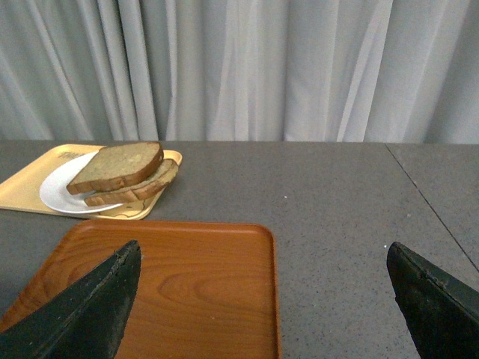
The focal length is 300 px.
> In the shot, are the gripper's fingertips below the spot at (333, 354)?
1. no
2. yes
1. no
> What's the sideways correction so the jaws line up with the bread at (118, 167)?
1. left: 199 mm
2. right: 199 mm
1. left: 199 mm
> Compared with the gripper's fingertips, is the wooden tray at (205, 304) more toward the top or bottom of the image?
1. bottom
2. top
1. bottom
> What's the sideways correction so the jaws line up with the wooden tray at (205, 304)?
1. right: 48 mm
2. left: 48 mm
2. left: 48 mm
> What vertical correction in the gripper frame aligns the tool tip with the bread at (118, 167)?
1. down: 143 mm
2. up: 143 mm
1. down: 143 mm
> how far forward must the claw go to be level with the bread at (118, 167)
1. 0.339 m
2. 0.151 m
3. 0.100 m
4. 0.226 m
1. 0.339 m
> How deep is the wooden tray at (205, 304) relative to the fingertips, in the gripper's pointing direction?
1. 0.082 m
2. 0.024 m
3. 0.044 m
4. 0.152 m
4. 0.152 m
